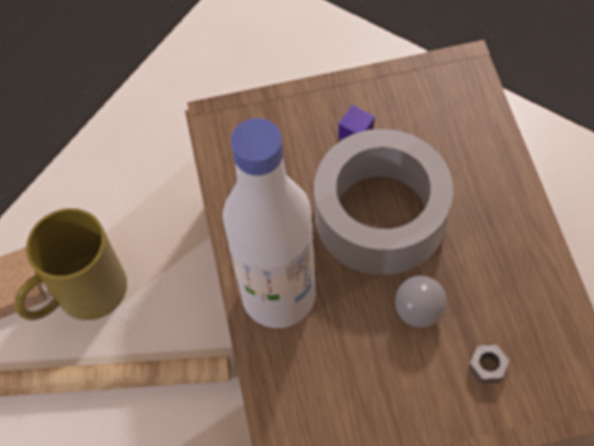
> I want to know how far the hammer at pixel (45, 380) is from the camera.
(A) 341.3 cm
(B) 87.6 cm
(C) 172.9 cm
B
> From where this photo was taken, how far away is the mug at pixel (66, 255)?
(A) 93.8 cm
(B) 61.8 cm
A
> Estimate the camera's range to the surface at (431, 333).
(A) 72.0 cm
(B) 196.6 cm
(C) 119.0 cm
A
> How far from the camera would you say the surface at (81, 385) is?
(A) 87.7 cm
(B) 49.3 cm
A
